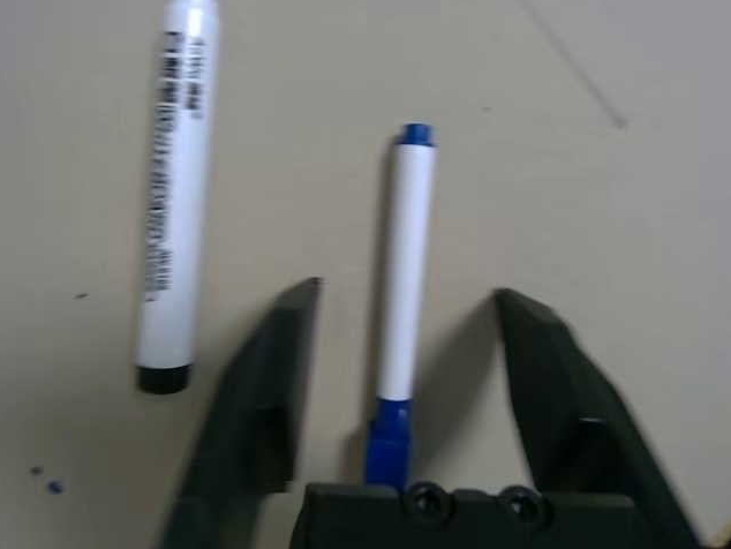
[INFO] the adjacent white black-capped marker seen at <175, 194> camera depth: 115 mm
[INFO] distance camera to the white blue-capped marker seen at <406, 273>: 118 mm
[INFO] the surface at <280, 389> range from camera: 79 mm
[INFO] sensor-to-surface at <170, 358> distance: 121 mm
[INFO] lens-to-surface at <387, 351> distance: 121 mm
[INFO] estimated depth of the surface at <141, 358>: 121 mm
[INFO] the surface at <24, 128> depth from viewpoint: 115 mm
